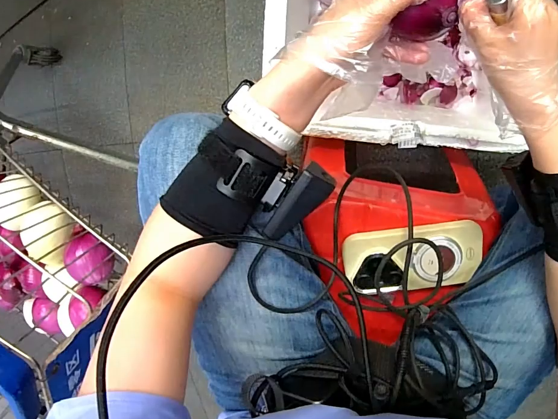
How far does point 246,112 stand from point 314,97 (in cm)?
5.2

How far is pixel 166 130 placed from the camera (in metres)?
0.339

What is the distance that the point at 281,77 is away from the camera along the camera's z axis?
0.811 feet

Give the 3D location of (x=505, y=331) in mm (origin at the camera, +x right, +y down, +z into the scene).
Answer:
(237, 134, 326)

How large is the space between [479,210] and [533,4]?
0.994ft

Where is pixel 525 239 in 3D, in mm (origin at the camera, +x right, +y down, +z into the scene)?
(261, 35, 331)

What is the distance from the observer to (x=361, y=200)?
21.65 inches

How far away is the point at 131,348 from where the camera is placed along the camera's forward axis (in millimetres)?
237

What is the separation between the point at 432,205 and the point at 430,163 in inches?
19.61

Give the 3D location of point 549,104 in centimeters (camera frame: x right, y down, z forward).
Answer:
(18.5, -7.1, 19.7)

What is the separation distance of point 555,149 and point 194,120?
31.5cm

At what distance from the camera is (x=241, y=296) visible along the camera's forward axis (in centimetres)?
36.4

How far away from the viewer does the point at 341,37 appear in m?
0.229

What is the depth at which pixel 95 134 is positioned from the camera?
3.316 ft

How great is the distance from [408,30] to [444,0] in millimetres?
38

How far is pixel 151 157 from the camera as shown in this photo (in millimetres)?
334

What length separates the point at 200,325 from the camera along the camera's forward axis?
0.382m
